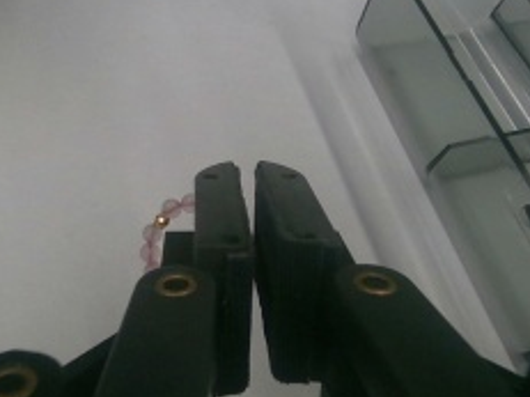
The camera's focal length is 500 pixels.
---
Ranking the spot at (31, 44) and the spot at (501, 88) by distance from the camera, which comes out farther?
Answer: spot at (501, 88)
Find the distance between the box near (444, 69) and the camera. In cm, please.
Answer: 14.9
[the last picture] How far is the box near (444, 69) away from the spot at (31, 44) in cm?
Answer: 14.2
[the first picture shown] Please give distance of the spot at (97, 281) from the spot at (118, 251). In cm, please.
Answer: 1.1
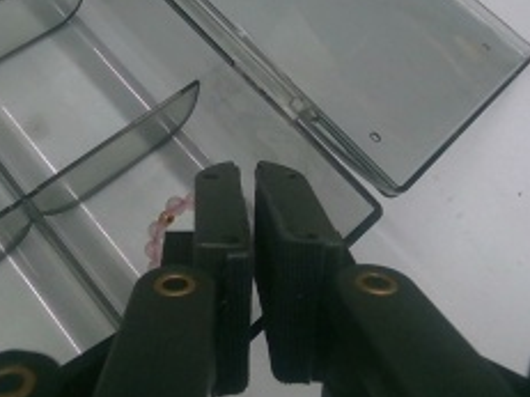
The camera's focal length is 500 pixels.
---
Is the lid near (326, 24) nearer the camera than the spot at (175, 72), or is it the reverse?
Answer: spot at (175, 72)
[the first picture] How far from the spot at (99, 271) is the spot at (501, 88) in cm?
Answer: 16.5
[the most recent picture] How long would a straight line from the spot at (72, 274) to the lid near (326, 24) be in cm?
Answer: 13.1
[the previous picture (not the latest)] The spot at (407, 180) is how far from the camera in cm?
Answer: 18.2
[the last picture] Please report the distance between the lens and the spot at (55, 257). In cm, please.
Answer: 13.7
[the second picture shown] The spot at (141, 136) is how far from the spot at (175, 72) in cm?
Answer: 3.1
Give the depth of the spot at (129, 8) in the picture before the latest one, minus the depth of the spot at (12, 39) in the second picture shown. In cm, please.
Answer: 3.9
